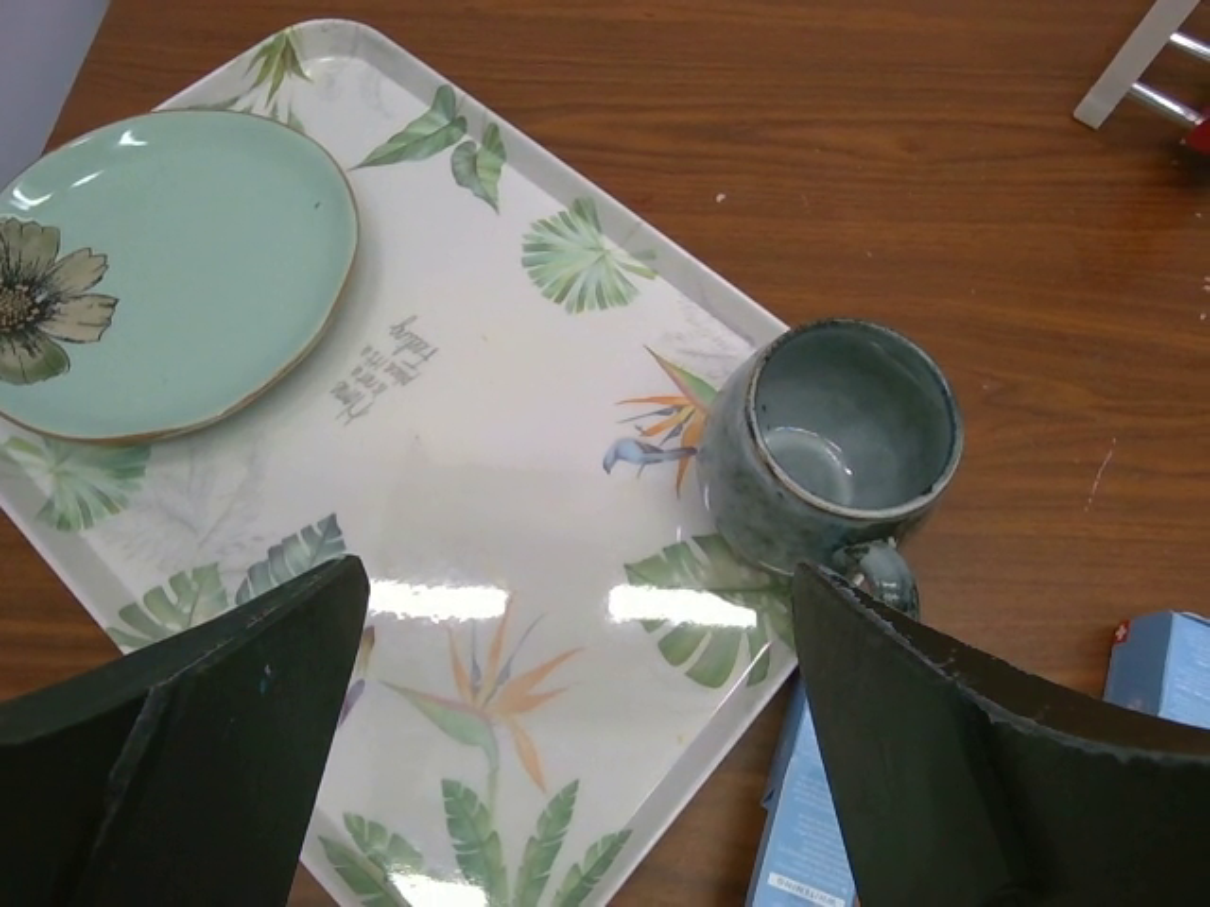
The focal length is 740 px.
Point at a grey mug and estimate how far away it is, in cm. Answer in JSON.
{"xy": [829, 452], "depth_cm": 34.2}
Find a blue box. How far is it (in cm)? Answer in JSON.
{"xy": [800, 864], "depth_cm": 25.6}
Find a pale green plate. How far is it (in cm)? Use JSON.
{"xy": [178, 244], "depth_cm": 37.8}
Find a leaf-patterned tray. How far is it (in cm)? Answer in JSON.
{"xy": [488, 429], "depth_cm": 35.0}
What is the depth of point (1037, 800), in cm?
6.5
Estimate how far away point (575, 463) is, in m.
0.345
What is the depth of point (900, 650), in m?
0.096
